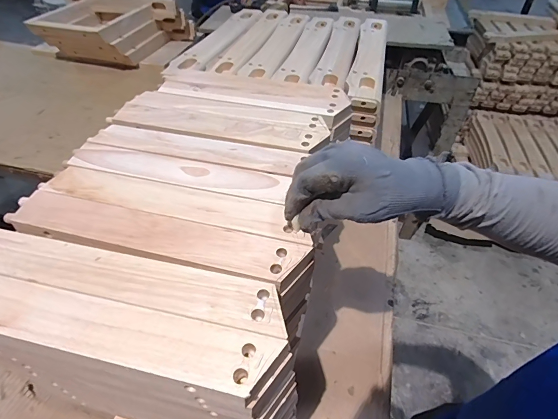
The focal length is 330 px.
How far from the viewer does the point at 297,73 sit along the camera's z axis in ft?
2.278

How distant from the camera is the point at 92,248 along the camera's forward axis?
30.0cm

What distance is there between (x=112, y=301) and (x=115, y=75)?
3.647 ft

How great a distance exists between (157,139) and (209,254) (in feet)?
0.657

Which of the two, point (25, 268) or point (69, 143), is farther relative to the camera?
point (69, 143)

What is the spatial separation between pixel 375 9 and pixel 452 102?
826mm

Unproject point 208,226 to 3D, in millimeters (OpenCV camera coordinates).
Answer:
(-67, 16, 319)

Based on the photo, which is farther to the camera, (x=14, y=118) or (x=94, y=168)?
(x=14, y=118)

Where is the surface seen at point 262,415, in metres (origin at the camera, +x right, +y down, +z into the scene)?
(-0.013, 0.164, 0.266)

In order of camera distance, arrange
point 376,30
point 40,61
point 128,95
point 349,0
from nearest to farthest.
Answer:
1. point 376,30
2. point 128,95
3. point 40,61
4. point 349,0

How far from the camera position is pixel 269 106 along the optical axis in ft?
1.572

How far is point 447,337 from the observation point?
51.88 inches

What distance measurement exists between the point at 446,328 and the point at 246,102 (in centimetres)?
128.7

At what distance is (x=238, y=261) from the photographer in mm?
292

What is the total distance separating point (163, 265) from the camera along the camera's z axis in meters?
0.289

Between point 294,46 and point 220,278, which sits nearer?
point 220,278

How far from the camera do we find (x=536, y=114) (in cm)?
163.5

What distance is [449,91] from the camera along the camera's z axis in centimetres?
111.4

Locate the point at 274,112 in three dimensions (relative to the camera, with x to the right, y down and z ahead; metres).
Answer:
(-0.006, -0.136, 0.468)

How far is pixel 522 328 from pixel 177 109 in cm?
155.9

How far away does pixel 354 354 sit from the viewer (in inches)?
19.83

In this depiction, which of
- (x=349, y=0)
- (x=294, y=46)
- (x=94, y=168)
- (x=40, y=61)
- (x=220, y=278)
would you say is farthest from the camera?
(x=349, y=0)

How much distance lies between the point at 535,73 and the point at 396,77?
0.887 meters
